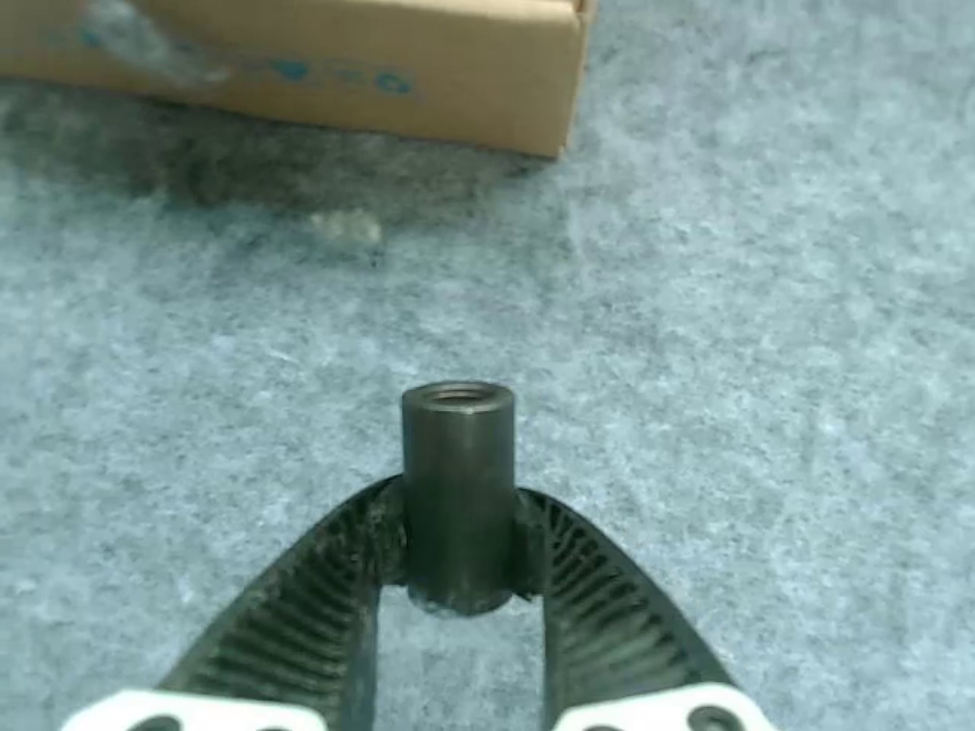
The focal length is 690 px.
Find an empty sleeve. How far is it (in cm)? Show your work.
Pixel: (459, 459)
Edge pixels: (456, 383), (463, 614)
Size in the image = sqrt((463 - 456)**2 + (614 - 383)**2) = 231 px
Real size ~ 3.7 cm
Distance = focal length * real size / size in the image = 690 * 3.7 / 231 = 11.1 cm
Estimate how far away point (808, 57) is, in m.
0.17
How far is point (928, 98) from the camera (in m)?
0.17
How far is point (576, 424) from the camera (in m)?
0.16
